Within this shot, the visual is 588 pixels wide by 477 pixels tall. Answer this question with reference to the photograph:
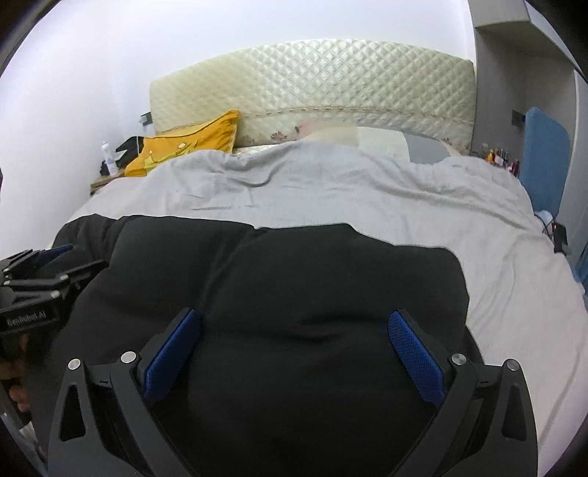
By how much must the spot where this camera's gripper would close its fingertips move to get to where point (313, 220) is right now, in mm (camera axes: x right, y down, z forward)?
(41, -84, 306)

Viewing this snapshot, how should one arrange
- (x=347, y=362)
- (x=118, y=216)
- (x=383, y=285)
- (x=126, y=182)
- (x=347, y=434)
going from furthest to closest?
(x=126, y=182)
(x=118, y=216)
(x=383, y=285)
(x=347, y=362)
(x=347, y=434)

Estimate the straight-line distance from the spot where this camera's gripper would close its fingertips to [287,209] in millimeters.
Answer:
358

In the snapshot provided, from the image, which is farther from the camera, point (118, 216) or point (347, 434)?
point (118, 216)

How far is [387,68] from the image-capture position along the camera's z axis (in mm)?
660

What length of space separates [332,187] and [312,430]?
0.490 meters

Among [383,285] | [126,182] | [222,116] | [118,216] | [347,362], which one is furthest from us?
[222,116]

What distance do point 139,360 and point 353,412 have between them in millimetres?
92

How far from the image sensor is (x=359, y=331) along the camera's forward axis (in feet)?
0.353

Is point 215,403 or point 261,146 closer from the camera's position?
point 215,403

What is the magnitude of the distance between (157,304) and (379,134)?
772 millimetres

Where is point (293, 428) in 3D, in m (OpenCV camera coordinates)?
(0.001, 0.081, 0.075)

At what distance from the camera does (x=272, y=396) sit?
0.277 ft

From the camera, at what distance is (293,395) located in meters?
0.085

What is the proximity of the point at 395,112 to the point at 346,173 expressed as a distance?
57.3cm

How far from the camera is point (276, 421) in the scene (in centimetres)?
7.7

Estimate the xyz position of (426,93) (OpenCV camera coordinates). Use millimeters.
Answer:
(577, -651, 676)

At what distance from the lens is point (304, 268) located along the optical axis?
5.00 inches

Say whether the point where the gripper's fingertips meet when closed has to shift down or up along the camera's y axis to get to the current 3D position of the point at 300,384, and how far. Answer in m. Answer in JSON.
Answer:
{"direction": "down", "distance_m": 0.027}

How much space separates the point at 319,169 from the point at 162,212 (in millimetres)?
401

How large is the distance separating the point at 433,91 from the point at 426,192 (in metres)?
0.660

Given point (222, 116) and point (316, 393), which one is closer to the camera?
point (316, 393)

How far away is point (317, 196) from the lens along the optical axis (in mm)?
490

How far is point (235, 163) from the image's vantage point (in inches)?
22.15

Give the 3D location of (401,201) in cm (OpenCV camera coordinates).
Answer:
(23.7, -9.3, 43.9)

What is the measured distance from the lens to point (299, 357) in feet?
0.328

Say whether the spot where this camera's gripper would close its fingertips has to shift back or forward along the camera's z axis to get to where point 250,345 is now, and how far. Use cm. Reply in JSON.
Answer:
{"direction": "back", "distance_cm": 2.3}
